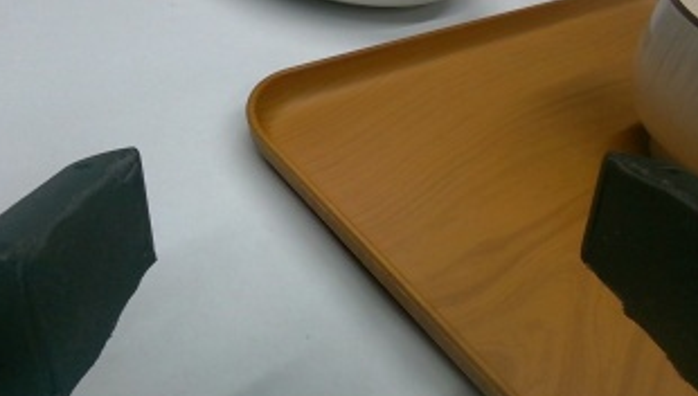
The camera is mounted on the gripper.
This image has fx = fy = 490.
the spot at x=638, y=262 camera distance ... 8.2 cm
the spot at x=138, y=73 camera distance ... 20.6 cm
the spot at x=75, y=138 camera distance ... 17.2 cm
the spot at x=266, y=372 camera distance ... 12.5 cm
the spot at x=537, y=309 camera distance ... 15.1 cm
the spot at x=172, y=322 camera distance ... 13.0 cm
